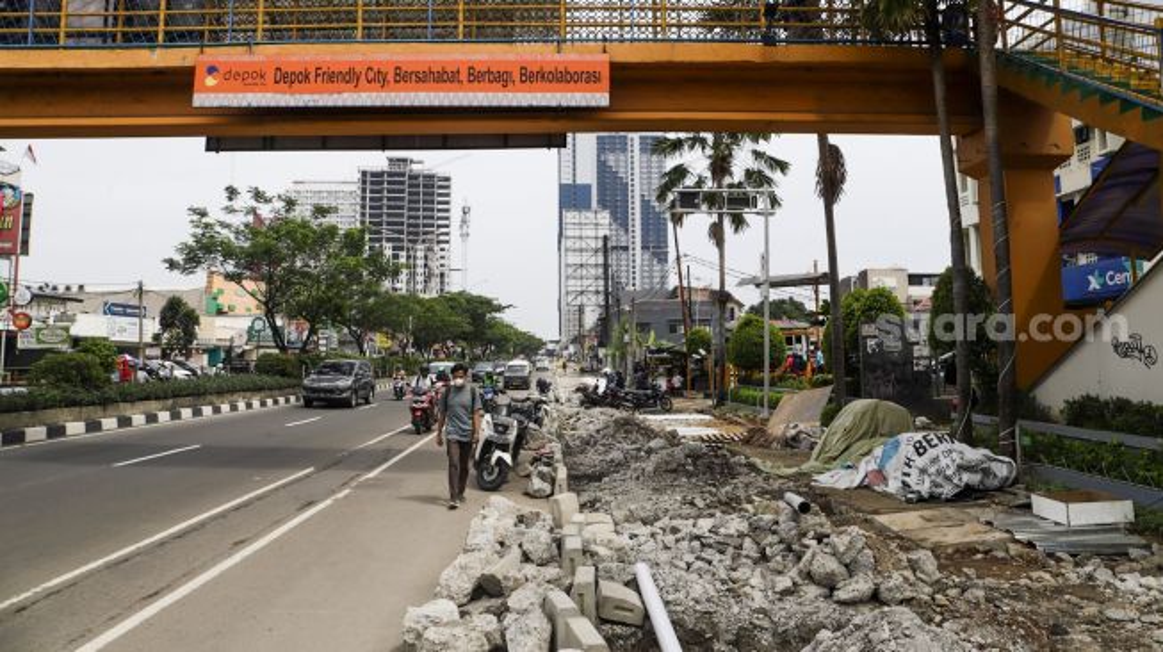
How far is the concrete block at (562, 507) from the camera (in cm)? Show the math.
Edge pixels: (562, 492), (562, 526)
True size ≈ 32.6 cm
Size in the image = 526 - 492 = 34 px
Focal length ≈ 720 px
Depth = focal length · true size / size in the image = 720 · 32.6 / 34 = 690.4 cm
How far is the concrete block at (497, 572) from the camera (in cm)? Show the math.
Edge pixels: (479, 587), (522, 553)
True size ≈ 35.8 cm
Size in the image = √((522 - 479)² + (587 - 553)²) = 55 px
Depth = focal length · true size / size in the image = 720 · 35.8 / 55 = 468.7 cm
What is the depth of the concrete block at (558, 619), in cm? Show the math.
Edge pixels: (552, 588), (565, 646)
True size ≈ 33.2 cm
Size in the image = √((565 - 552)² + (646 - 588)²) = 59 px
Depth = focal length · true size / size in the image = 720 · 33.2 / 59 = 405.2 cm
